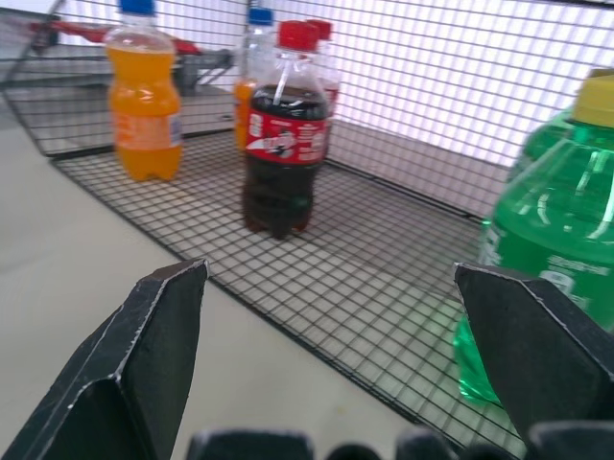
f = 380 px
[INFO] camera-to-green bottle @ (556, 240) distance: 15 centimeters
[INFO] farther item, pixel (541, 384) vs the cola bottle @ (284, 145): the cola bottle @ (284, 145)
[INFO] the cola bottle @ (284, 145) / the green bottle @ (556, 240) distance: 18 centimeters
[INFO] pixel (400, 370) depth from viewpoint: 21 centimeters
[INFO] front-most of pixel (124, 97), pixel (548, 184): pixel (548, 184)
